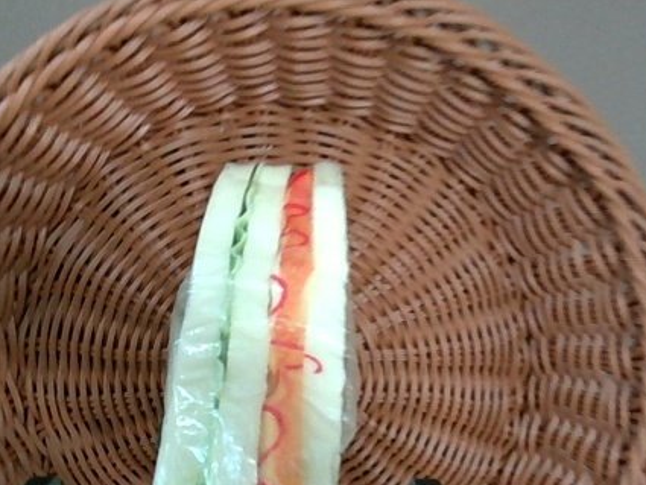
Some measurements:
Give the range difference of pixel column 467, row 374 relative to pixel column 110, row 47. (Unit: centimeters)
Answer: 5.9 centimetres.
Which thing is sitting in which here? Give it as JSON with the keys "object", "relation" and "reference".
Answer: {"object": "sandwich", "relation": "in", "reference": "woven basket"}
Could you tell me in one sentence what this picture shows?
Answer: A sandwich in clear plastic wrap, with green and orange-red fillings, sits in a round brown woven basket.
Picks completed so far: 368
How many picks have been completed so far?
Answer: 368 picks
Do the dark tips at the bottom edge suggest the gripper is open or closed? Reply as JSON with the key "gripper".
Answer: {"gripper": "open"}
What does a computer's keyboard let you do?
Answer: It lets you type text and enter commands into the computer.
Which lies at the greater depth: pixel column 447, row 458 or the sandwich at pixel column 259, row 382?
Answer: Pixel column 447, row 458.
